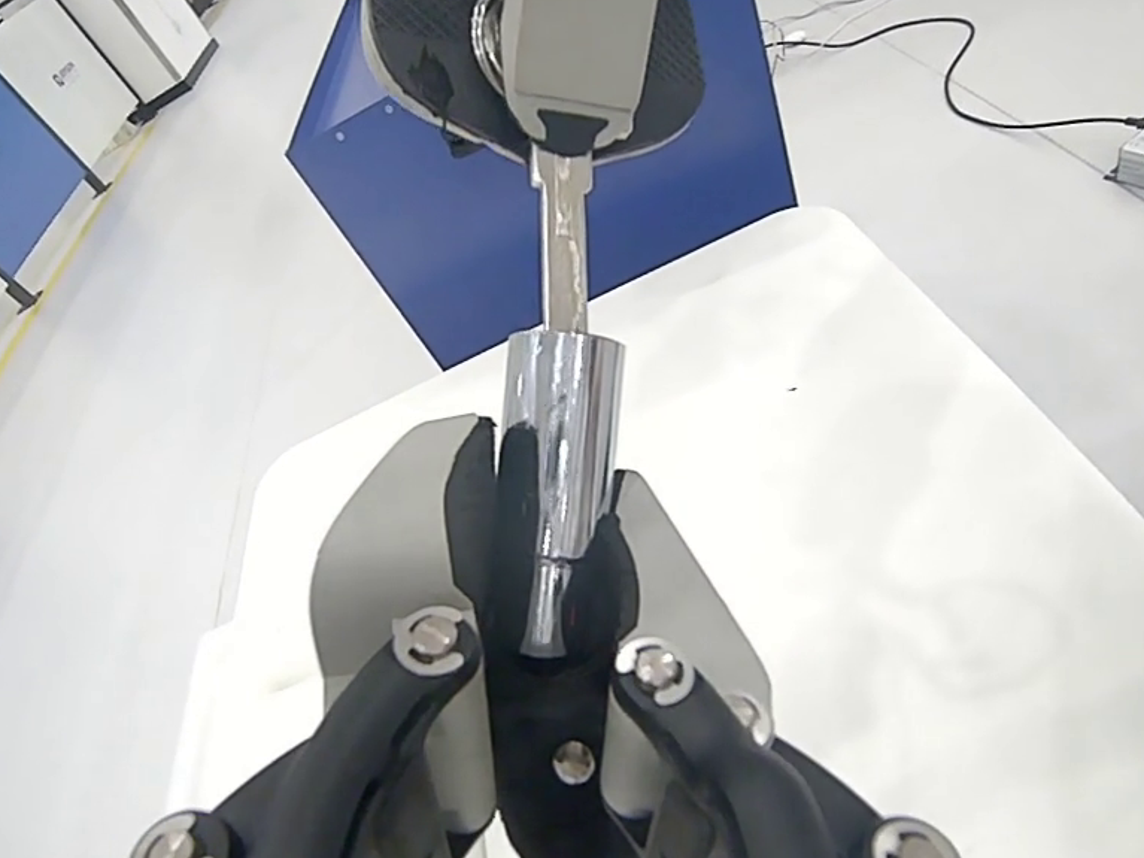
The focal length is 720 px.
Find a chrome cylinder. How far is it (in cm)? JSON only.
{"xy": [563, 379], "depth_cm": 11.4}
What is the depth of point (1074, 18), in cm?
161.7
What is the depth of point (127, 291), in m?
3.224
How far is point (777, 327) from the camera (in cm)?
54.1
